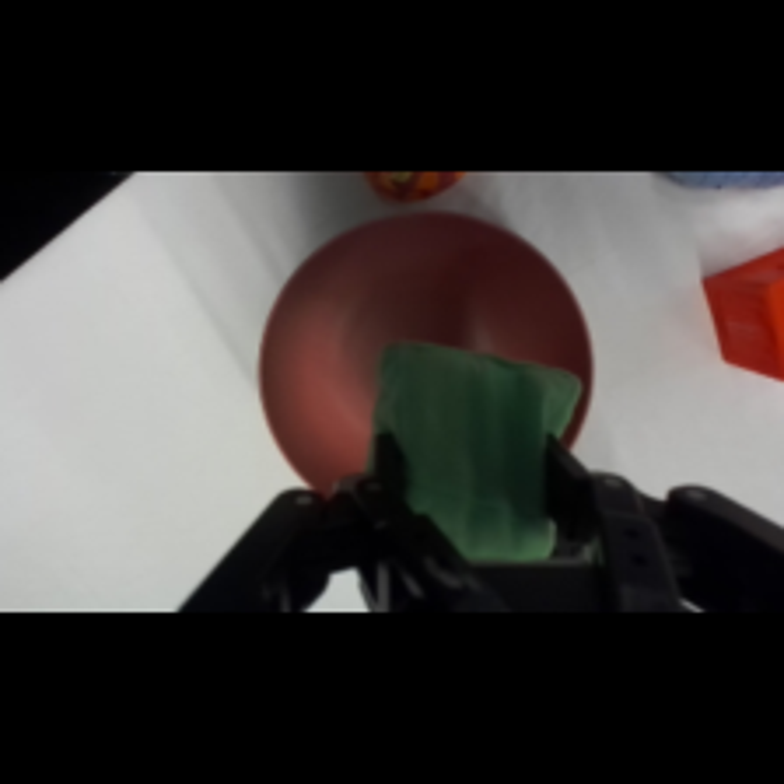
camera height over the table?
It's 27.9cm up.
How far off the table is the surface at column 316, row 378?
Its height is 1.8cm.
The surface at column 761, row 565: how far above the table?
Its height is 19.2cm.
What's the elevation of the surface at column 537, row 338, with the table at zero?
Its height is 2.5cm.
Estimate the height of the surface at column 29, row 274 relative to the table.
Its height is 0.0cm.
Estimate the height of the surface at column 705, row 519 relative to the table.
Its height is 18.2cm.
